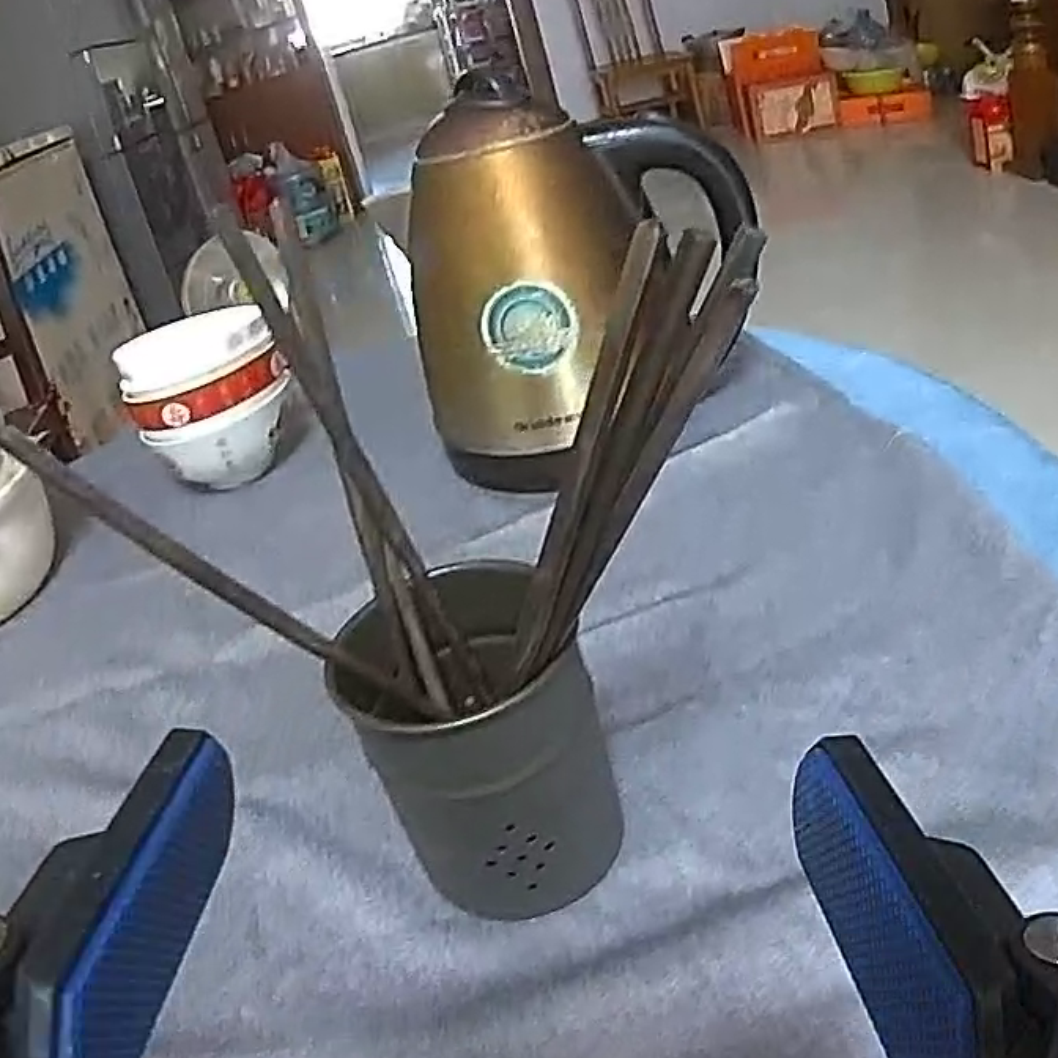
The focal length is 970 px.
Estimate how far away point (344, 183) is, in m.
4.301
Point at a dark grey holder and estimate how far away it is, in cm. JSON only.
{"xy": [501, 797], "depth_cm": 27.7}
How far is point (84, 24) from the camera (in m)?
2.569
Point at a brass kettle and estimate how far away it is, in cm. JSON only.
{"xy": [528, 207], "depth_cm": 50.2}
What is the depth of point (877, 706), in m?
0.350
